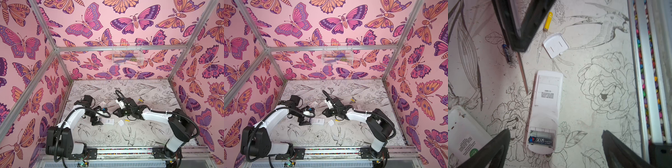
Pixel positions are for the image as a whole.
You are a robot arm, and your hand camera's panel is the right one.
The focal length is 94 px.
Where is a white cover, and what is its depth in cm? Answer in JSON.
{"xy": [555, 44], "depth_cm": 22.0}
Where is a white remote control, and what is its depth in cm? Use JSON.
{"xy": [545, 101], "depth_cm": 18.7}
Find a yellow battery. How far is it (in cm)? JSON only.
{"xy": [548, 21], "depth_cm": 22.2}
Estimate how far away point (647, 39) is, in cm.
22.8
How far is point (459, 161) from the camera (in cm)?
18.1
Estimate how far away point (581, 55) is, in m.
0.219
